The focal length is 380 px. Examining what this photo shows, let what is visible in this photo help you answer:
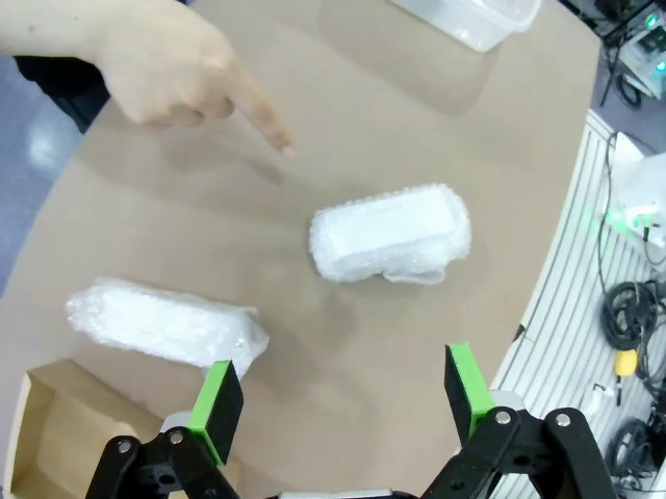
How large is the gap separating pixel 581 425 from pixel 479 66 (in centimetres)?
51.9

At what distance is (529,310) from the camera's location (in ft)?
1.95

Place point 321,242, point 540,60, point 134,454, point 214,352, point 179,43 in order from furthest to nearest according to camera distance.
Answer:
point 540,60 → point 321,242 → point 214,352 → point 179,43 → point 134,454

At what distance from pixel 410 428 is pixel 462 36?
52.4cm

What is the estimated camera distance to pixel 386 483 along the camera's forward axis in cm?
40.0

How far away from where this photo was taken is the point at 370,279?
1.379 feet

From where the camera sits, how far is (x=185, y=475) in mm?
86

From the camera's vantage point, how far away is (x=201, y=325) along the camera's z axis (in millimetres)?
313

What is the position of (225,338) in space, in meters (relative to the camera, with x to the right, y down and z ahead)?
(-0.097, 0.071, 0.314)

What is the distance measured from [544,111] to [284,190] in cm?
40.3

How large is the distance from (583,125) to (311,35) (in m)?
0.44

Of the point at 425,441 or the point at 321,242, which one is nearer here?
the point at 321,242

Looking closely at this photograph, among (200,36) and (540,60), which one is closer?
(200,36)

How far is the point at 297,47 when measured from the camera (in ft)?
1.42

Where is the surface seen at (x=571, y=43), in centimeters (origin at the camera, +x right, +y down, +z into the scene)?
(42.3, -38.5, 51.0)

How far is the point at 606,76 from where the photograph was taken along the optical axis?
5.324 ft

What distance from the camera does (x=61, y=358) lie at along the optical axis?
1.169 feet

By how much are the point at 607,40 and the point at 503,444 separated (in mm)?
2555

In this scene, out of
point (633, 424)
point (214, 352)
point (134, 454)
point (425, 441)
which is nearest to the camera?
point (134, 454)

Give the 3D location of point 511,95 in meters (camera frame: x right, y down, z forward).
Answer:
(0.252, -0.234, 0.474)

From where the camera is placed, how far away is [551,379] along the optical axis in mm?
593

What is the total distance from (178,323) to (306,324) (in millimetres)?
143

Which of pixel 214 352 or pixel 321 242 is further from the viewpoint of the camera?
pixel 321 242
